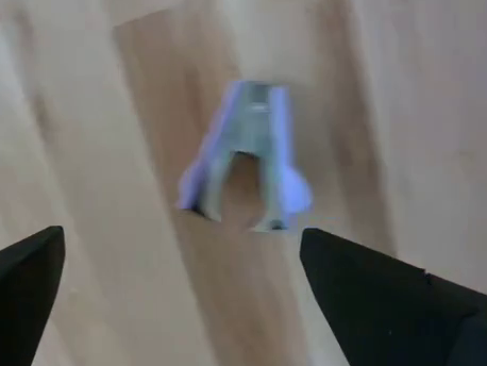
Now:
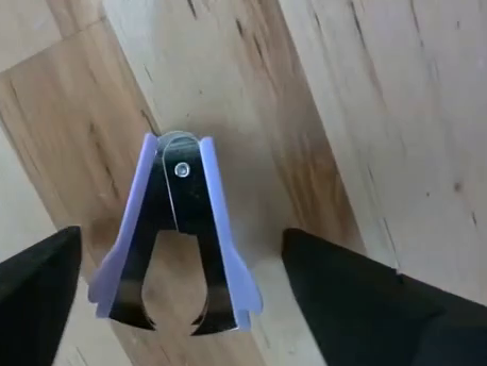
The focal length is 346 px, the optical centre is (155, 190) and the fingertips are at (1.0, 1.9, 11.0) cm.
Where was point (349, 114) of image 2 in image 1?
[383, 83]
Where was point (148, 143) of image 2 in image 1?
[234, 86]
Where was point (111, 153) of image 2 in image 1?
[202, 94]
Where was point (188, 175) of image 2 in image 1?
[262, 111]
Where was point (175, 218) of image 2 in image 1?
[248, 143]
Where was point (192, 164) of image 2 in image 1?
[266, 105]
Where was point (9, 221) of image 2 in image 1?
[111, 140]
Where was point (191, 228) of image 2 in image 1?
[259, 151]
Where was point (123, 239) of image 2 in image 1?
[207, 154]
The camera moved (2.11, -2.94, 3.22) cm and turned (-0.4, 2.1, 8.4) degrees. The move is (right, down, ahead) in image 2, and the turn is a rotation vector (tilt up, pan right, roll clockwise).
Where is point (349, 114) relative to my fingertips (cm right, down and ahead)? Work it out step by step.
Match in image 1: (383, 83)
Lens distortion: small
Corrected for the turn = (383, 83) rotated by (0.4, -2.1, -8.4) degrees = (348, 52)
Shift in y = 52 - 114 = -62 px
Pixels from centre = 52 - 190 = -138 px
Depth = (focal length × move down - pixels from centre × move ahead) / shift = (346 × (-2.94) - (-138) × 3.22) / (-62) = (-1017.24 - (-444.36)) / (-62) = -572.88 / (-62) = 9.2 cm
Right of the camera = (x - centre x) × depth / focal length = (349 - 155) × 9.2 / 346 = 5.2 cm
Down from the camera = (y - centre y) × depth / focal length = (114 - 190) × 9.2 / 346 = -2.0 cm
From the fingertips = (right, down, depth) - fingertips = (5.2, -2.0, 9.2) - (1.0, 1.9, 11.0) = (4.2, -3.9, -1.8) cm
Is that point where the fingertips would close? no
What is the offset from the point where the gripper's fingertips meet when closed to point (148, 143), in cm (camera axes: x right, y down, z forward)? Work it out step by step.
Match in image 1: (234, 86)
Lens distortion: small
Corrected for the turn = (234, 86) rotated by (0.4, -2.1, -8.4) degrees = (205, 75)
Shift in y = 75 - 143 = -68 px
Pixels from centre = 75 - 190 = -115 px
Depth = (focal length × move down - pixels from centre × move ahead) / shift = (346 × (-2.94) - (-115) × 3.22) / (-68) = (-1017.24 - (-370.3)) / (-68) = -646.94 / (-68) = 9.5 cm
Right of the camera = (x - centre x) × depth / focal length = (148 - 155) × 9.5 / 346 = -0.2 cm
Down from the camera = (y - centre y) × depth / focal length = (143 - 190) × 9.5 / 346 = -1.3 cm
From the fingertips = (right, down, depth) - fingertips = (-0.2, -1.3, 9.5) - (1.0, 1.9, 11.0) = (-1.2, -3.2, -1.5) cm
Is that point where the fingertips would close? no
